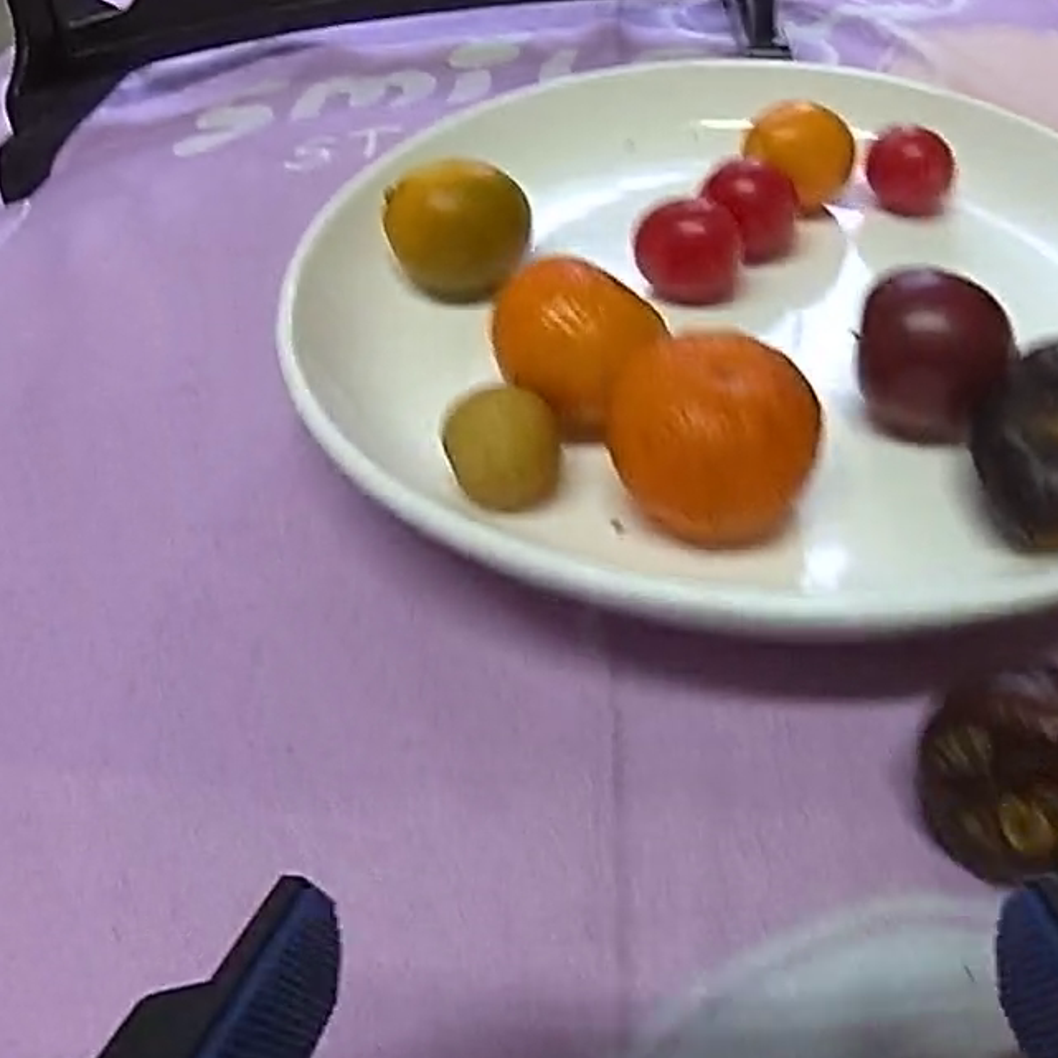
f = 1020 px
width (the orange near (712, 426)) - 0.04 metres.
